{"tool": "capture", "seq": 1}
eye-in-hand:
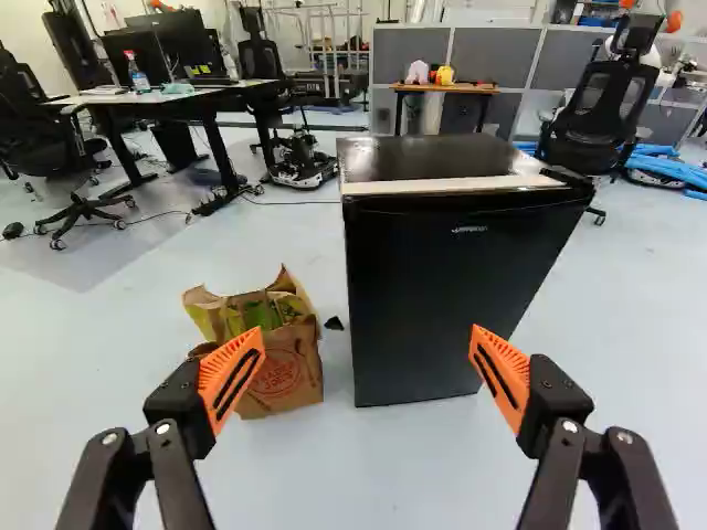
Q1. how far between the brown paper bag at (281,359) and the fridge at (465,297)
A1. around 0.59m

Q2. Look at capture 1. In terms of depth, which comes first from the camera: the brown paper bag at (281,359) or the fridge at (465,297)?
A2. the fridge

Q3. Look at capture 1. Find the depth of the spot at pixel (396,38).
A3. around 2.58m

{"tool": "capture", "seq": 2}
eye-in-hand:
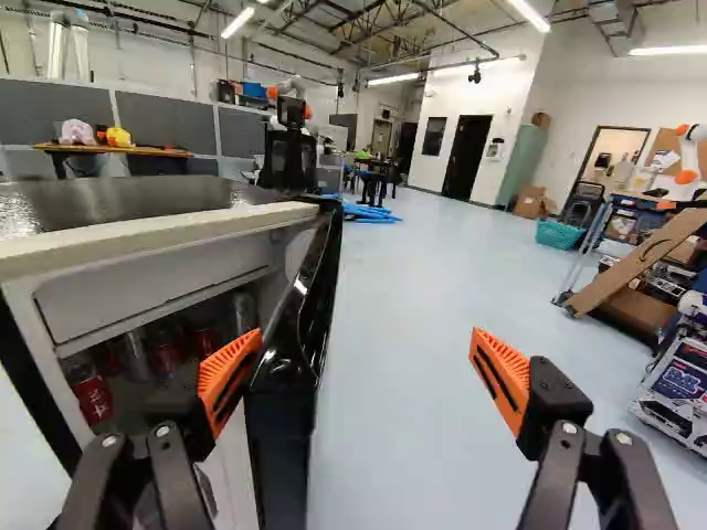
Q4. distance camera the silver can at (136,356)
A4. around 0.53m

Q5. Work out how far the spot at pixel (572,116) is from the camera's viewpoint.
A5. around 5.20m

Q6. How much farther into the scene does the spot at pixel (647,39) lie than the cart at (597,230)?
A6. around 1.72m

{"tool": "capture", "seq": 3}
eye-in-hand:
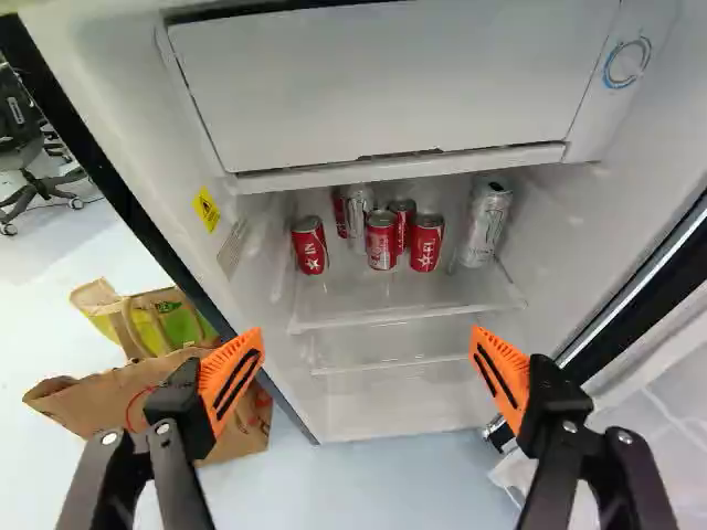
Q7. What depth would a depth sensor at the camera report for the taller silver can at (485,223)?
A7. around 0.42m

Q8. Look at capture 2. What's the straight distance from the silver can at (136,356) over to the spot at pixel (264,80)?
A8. around 7.97m

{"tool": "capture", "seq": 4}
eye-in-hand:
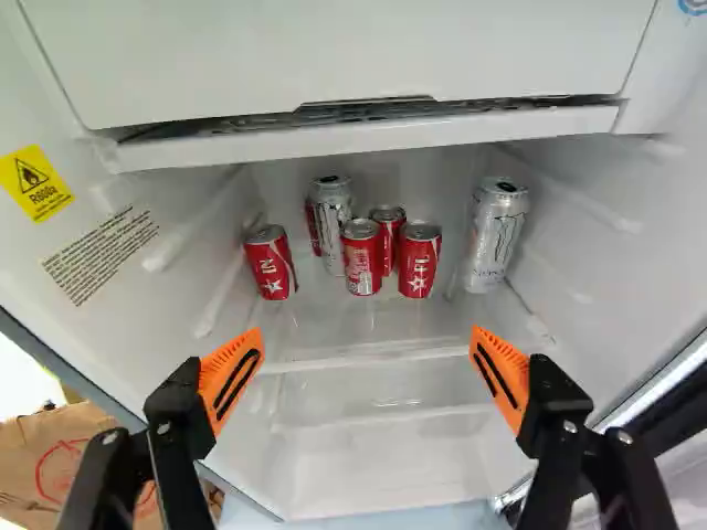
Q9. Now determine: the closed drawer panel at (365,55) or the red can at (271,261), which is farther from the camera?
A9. the red can

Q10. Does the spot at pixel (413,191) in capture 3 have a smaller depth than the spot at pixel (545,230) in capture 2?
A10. yes

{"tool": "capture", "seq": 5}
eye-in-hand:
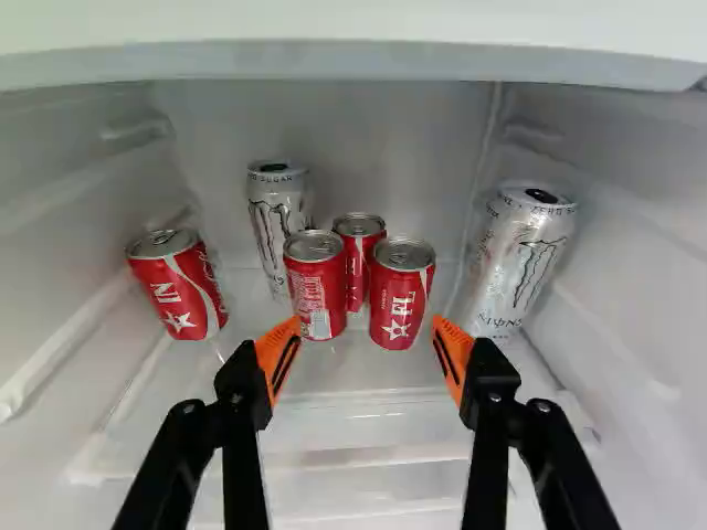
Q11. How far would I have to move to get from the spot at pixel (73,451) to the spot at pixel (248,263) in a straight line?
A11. around 0.26m

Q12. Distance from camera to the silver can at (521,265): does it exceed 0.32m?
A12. no

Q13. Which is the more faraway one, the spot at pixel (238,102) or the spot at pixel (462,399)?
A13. the spot at pixel (238,102)

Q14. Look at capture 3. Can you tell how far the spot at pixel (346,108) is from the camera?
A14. around 0.22m

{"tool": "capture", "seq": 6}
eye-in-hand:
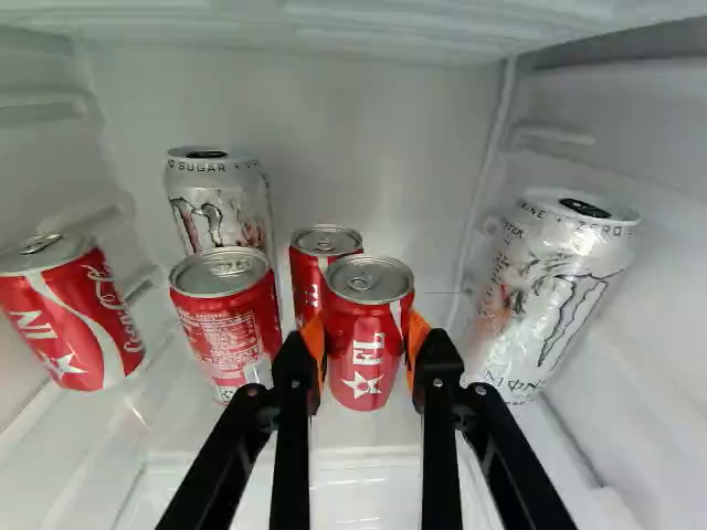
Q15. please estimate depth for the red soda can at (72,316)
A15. around 0.16m

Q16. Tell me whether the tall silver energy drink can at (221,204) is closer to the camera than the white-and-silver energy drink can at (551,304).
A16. no

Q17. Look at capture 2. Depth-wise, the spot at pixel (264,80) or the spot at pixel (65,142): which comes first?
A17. the spot at pixel (65,142)

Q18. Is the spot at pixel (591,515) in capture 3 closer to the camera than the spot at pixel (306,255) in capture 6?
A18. no

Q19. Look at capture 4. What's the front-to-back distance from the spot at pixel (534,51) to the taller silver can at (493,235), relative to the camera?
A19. around 0.18m

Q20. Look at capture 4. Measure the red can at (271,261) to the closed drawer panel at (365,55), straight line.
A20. around 0.27m

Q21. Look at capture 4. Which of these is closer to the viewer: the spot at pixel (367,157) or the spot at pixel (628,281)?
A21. the spot at pixel (628,281)

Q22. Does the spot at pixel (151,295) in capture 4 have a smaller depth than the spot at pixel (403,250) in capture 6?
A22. yes

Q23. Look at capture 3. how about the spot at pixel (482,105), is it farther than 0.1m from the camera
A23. yes

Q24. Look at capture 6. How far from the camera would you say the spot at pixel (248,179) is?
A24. around 0.17m

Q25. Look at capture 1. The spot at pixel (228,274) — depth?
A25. around 1.51m

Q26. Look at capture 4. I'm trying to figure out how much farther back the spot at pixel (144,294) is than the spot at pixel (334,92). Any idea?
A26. around 0.05m

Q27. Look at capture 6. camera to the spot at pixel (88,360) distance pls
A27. around 0.17m

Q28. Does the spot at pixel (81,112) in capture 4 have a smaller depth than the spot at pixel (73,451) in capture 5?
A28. yes

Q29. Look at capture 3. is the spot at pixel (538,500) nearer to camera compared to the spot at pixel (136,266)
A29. yes

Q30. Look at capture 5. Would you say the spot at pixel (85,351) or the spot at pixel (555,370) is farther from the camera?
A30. the spot at pixel (555,370)

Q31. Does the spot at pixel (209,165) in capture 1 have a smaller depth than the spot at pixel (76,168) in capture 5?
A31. no

